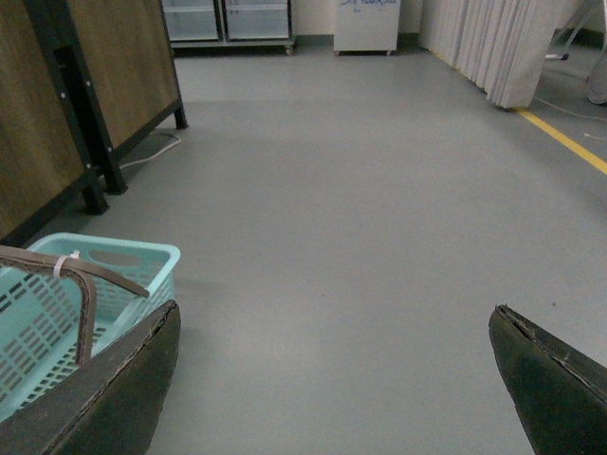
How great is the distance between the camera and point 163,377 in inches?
3.50

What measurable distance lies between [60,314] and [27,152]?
43.0 cm

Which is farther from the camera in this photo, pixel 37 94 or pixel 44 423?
pixel 37 94

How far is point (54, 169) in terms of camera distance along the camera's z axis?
96.3cm

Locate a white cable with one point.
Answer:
(163, 150)

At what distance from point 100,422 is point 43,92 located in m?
1.113

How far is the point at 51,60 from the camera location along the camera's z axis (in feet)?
3.087

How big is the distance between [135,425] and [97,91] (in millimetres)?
1301

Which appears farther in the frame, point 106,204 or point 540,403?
point 106,204

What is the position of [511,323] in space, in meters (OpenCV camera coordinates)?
(0.050, 0.022, 0.090)

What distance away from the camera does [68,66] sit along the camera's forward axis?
39.79 inches

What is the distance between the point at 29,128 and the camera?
0.881 meters

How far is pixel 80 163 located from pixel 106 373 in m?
1.181

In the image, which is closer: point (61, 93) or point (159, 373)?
point (159, 373)

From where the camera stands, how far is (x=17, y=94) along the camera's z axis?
2.771 ft

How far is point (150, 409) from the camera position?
3.30 inches

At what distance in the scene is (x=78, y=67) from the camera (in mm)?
1015

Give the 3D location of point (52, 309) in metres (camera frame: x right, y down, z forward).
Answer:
(-0.455, 0.140, 0.677)
